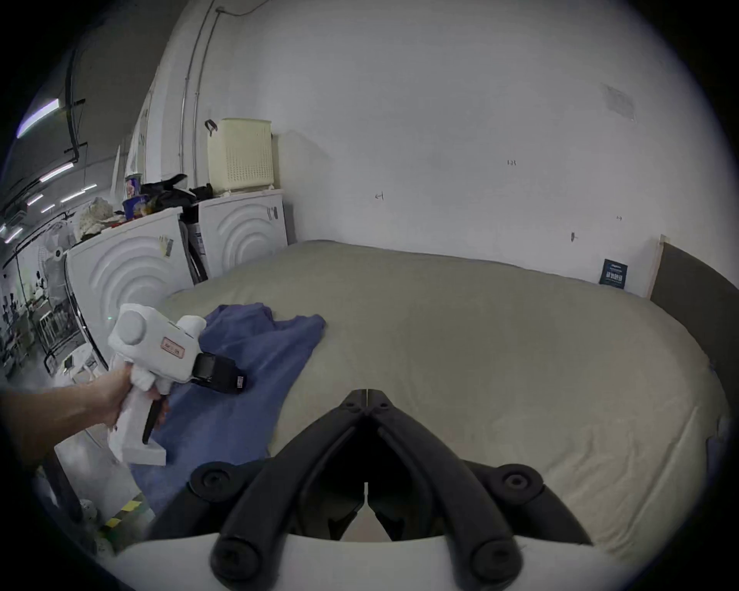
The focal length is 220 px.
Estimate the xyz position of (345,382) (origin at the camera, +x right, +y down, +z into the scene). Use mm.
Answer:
(-37, 130, 313)

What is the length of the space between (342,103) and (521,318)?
131.9cm

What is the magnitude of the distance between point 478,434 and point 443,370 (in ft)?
0.401

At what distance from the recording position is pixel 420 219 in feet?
3.311

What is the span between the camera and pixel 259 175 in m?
1.107

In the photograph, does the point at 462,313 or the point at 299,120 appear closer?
the point at 462,313

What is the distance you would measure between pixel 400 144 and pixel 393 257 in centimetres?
57.5

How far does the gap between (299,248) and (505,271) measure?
38.30 inches

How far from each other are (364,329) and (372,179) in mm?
902

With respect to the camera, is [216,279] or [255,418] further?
[216,279]

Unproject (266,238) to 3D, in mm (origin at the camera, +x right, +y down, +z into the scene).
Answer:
(-590, -330, 1144)

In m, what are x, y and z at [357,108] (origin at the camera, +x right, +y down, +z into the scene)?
(-0.066, -1.002, 0.889)

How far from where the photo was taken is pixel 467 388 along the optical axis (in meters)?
0.287

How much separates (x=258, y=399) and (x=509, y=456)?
0.349 m

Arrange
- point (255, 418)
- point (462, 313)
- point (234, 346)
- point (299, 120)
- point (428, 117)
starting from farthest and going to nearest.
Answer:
point (299, 120) > point (428, 117) > point (462, 313) > point (234, 346) > point (255, 418)

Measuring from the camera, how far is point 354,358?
0.361m

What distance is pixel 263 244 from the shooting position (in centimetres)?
112.9

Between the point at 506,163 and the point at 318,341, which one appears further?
the point at 506,163

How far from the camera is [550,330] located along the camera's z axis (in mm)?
394

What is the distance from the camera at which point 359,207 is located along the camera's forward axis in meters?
1.130

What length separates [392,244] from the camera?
3.700ft

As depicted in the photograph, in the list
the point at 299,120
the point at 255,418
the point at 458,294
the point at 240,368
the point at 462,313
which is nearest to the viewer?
the point at 255,418

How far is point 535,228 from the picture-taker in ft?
2.516
